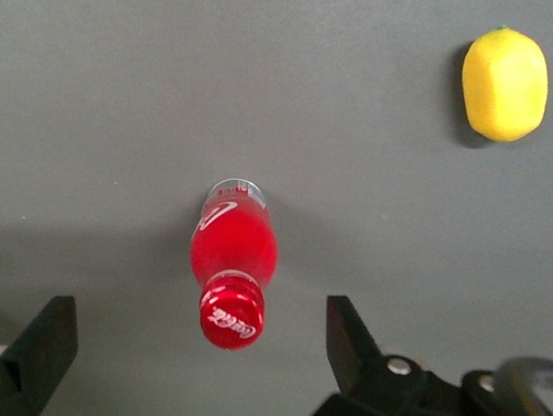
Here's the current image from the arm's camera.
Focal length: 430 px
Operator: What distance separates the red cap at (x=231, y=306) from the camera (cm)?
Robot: 17.4 cm
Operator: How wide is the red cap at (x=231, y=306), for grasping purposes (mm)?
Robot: 26 mm
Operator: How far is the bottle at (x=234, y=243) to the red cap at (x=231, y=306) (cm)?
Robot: 5.2 cm
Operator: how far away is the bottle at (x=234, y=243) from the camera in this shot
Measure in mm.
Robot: 223 mm
